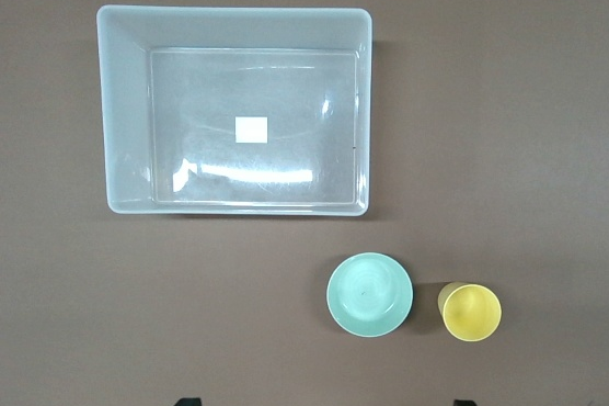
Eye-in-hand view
[request] Which item is narrower across in real life, the cup or the bowl seen at [370, 293]?
Options: the cup | the bowl
[reply] the cup
[request] Toward which side of the frame must the cup be moved to get to the bowl seen at [370, 293]? Say left or right.
Options: left | right
[reply] left
